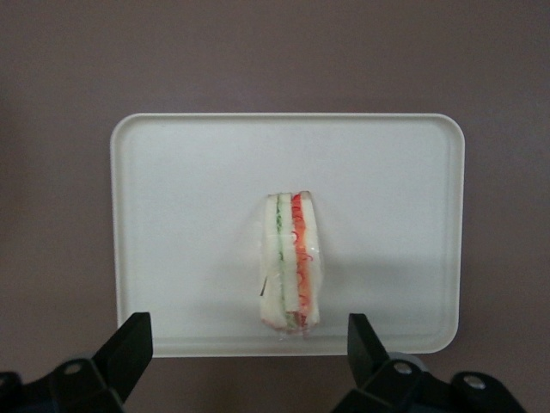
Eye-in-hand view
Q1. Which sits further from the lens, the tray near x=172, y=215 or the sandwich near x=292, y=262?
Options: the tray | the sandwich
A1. the tray

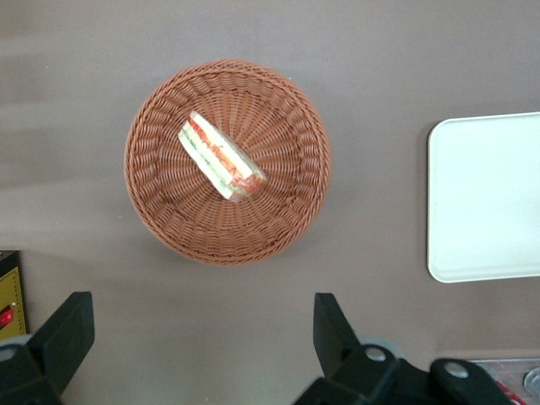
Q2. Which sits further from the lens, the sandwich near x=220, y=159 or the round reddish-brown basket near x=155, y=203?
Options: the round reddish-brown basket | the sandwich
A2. the round reddish-brown basket

